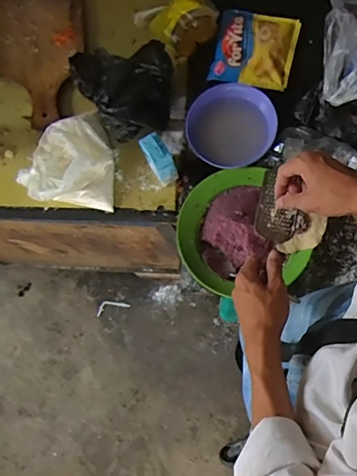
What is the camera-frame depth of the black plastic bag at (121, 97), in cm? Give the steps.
Edges: (69, 71), (173, 71)
Actual size parallel to the image plane ≈ 18.1 cm
Size in pixels = 173 − 69 = 104 px
Focal length ≈ 440 px
Depth = focal length × actual size / size in pixels = 440 × 18.1 / 104 = 76.6 cm
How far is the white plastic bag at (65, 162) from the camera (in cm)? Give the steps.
Edges: (84, 113), (84, 208)
Actual size parallel to the image plane ≈ 16.1 cm
Size in pixels = 208 − 113 = 95 px
Depth = focal length × actual size / size in pixels = 440 × 16.1 / 95 = 74.6 cm
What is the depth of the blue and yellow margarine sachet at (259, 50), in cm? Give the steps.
Edges: (216, 44), (293, 57)
Actual size parallel to the image plane ≈ 13.8 cm
Size in pixels = √((293 − 216)² + (57 − 44)²) = 78 px
Depth = focal length × actual size / size in pixels = 440 × 13.8 / 78 = 77.8 cm
